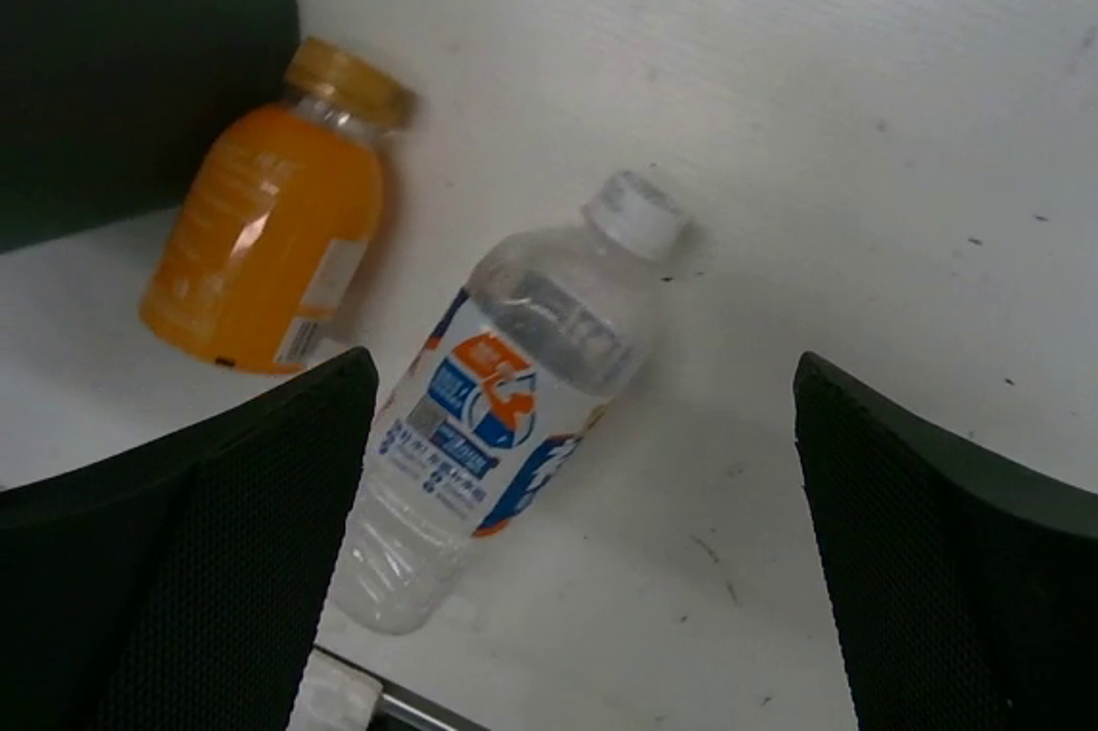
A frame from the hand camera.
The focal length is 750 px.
If a vertical line swept across the image from left to right, which would it hit last: the orange bottle at (271, 242) or the labelled bottle at (488, 424)?
=> the labelled bottle
To start with the leftmost of the two items in the image, which should the arm pick up, the orange bottle at (271, 242) or the labelled bottle at (488, 424)?
=> the orange bottle
